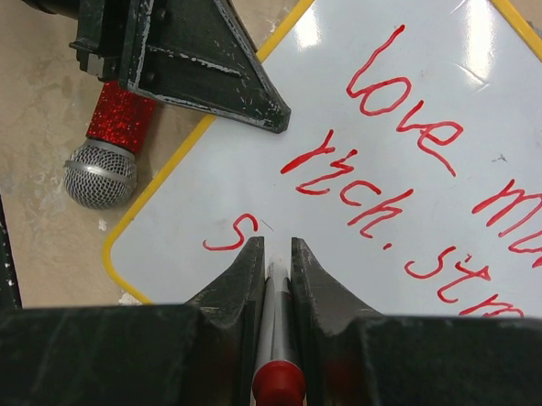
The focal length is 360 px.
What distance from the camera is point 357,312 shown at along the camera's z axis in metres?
0.079

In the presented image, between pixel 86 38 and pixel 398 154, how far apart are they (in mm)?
152

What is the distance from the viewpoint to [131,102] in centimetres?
26.4

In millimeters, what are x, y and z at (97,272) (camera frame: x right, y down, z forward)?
(-137, 55, 289)

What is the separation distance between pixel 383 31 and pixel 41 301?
30.3cm

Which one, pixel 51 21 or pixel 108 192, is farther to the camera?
pixel 51 21

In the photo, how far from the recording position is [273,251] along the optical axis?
0.703ft

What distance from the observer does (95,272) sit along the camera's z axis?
0.947 ft

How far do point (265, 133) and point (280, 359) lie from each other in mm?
137

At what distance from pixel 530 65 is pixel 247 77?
137 millimetres

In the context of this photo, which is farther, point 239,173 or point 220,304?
point 239,173

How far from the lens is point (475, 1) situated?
0.532ft

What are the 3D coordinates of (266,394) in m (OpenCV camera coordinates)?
(-0.001, 0.035, 0.066)

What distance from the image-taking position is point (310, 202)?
0.201m

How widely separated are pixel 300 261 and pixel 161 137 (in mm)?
221

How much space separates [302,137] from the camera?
189 millimetres

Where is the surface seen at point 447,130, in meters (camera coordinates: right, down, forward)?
(0.090, -0.037, 0.179)

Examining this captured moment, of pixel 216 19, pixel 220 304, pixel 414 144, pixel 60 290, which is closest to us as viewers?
pixel 220 304

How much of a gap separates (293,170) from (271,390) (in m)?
0.141

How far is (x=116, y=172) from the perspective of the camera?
0.841ft

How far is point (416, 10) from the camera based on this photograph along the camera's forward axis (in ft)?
0.541

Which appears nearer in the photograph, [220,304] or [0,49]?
[220,304]

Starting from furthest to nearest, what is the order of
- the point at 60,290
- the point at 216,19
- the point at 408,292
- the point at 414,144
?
the point at 60,290 → the point at 408,292 → the point at 414,144 → the point at 216,19
